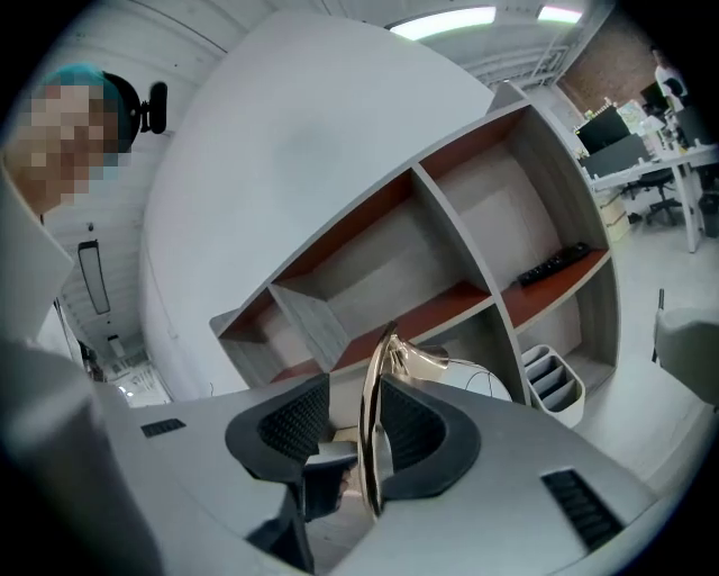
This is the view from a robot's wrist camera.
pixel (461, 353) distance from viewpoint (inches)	13.5
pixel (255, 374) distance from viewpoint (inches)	17.0
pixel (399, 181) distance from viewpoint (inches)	8.8
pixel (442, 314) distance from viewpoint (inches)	9.9
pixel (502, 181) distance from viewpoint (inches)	10.0
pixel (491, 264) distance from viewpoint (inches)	11.7
